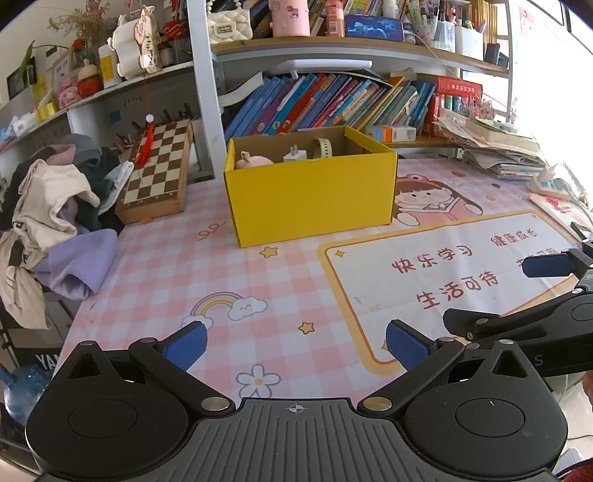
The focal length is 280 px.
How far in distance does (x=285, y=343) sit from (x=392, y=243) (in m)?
0.21

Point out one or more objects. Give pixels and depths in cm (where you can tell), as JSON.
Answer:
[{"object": "shelf", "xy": [334, 104], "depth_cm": 65.4}, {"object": "cream watch band", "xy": [323, 147]}, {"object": "pink checked desk mat", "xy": [208, 274], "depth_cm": 35.2}, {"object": "chessboard box", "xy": [158, 174], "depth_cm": 49.9}, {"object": "yellow cardboard box", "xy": [311, 200], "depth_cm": 36.6}, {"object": "white plug charger", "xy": [295, 155]}]

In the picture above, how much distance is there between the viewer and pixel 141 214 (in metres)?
0.48

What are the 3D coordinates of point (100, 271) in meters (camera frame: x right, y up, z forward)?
(-0.295, -0.024, 0.337)

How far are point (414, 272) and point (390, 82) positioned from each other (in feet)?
2.09

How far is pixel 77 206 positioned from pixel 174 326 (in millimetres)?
337

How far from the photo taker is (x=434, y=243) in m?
0.37

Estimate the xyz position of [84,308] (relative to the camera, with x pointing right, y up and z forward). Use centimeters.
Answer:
(-30.7, -7.6, 30.6)

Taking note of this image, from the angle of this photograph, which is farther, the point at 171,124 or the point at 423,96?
the point at 423,96

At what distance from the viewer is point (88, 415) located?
4.4 cm

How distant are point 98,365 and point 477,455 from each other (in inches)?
4.10

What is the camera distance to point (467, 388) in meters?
0.06

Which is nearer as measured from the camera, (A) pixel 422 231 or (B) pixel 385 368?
(B) pixel 385 368

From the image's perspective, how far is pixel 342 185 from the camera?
36.0 centimetres

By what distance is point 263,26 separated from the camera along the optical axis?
0.49 m

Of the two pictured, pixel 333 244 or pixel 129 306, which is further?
pixel 333 244

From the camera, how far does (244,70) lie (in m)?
0.71

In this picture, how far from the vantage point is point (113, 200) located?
1.536 feet
